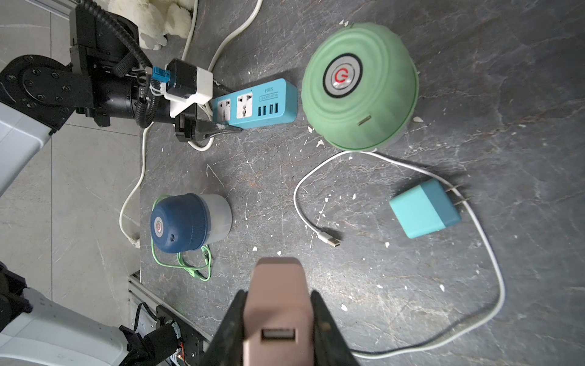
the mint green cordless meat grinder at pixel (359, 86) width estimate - 9.2 centimetres
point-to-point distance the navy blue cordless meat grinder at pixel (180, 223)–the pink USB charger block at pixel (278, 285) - 28.0 centimetres
